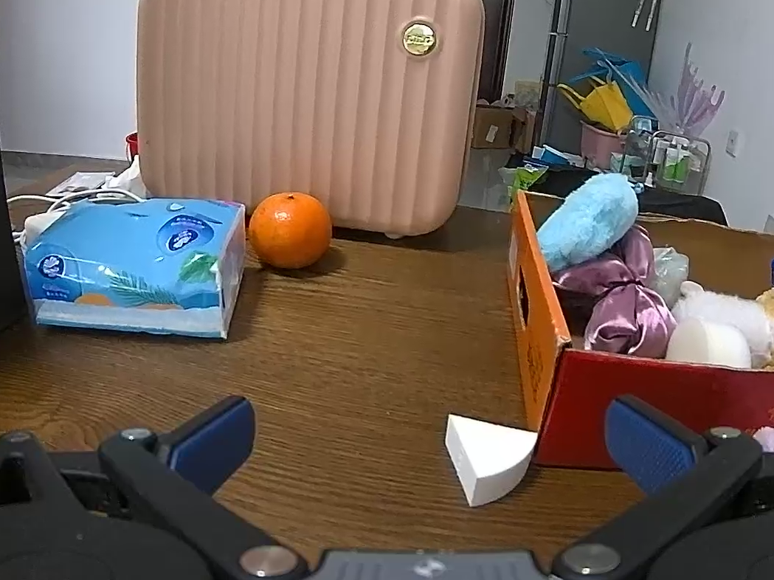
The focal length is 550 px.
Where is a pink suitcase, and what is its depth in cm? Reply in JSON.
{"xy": [323, 69], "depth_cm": 41.7}
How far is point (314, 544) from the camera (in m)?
0.20
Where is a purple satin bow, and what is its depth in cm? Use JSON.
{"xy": [630, 316], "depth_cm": 31.3}
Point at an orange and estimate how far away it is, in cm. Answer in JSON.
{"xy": [290, 229], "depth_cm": 39.6}
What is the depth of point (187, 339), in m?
0.32
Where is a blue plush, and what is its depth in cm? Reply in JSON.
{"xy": [598, 213], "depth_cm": 32.9}
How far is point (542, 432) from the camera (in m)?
0.25
